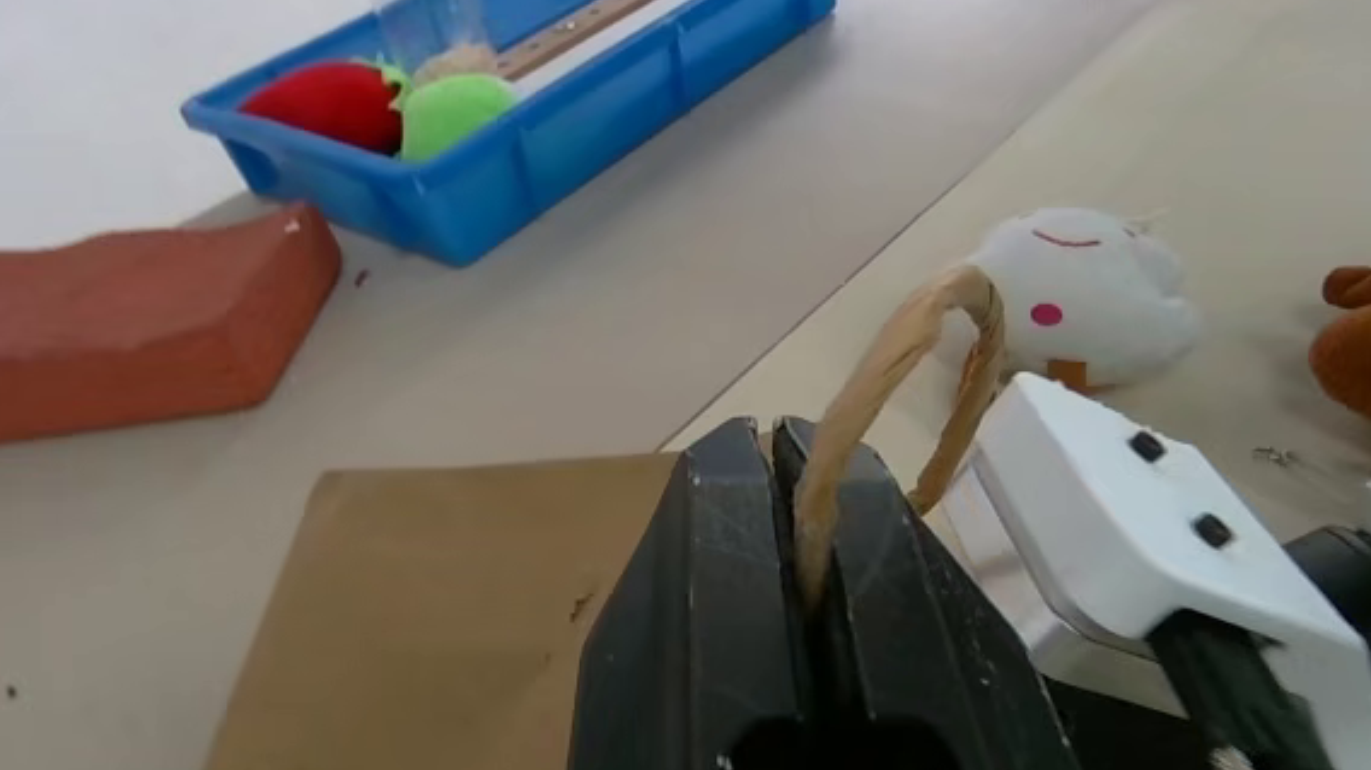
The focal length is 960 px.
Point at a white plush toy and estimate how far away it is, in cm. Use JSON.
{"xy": [1101, 317], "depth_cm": 30.0}
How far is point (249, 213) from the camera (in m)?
0.539
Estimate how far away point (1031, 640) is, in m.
0.134
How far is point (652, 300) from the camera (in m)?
0.412
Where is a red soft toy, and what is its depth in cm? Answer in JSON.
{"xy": [339, 100], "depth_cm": 52.5}
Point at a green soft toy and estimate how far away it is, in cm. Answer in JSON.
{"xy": [440, 112], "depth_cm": 47.3}
